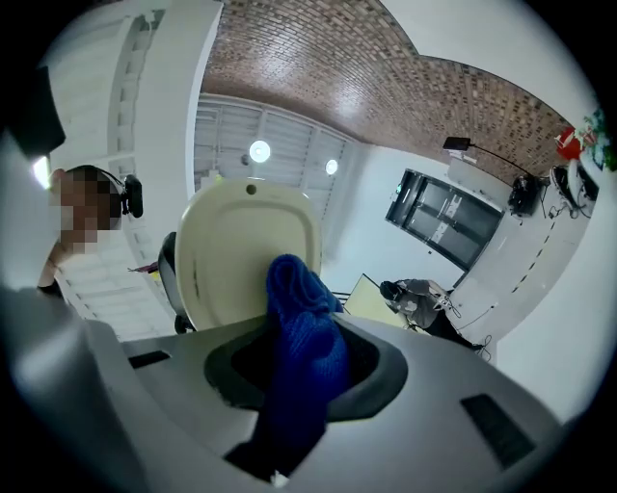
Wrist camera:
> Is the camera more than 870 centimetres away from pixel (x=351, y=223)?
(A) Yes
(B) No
(B) No
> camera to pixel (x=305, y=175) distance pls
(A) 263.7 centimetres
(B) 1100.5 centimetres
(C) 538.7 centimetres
(C) 538.7 centimetres
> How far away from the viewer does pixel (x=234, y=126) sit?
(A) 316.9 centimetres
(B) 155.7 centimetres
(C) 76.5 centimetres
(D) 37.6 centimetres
(A) 316.9 centimetres
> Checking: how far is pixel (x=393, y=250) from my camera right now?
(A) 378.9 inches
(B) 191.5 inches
(B) 191.5 inches
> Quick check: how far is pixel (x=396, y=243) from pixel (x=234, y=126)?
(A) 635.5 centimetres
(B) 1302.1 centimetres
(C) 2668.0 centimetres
(A) 635.5 centimetres
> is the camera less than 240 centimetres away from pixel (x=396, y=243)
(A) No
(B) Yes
(A) No
